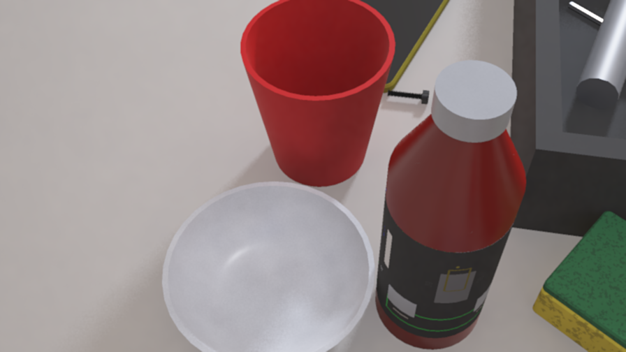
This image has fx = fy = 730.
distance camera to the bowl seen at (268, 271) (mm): 416
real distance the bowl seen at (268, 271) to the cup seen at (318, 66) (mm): 133
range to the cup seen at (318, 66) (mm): 457
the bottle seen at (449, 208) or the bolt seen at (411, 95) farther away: bolt
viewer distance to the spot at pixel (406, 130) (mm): 481
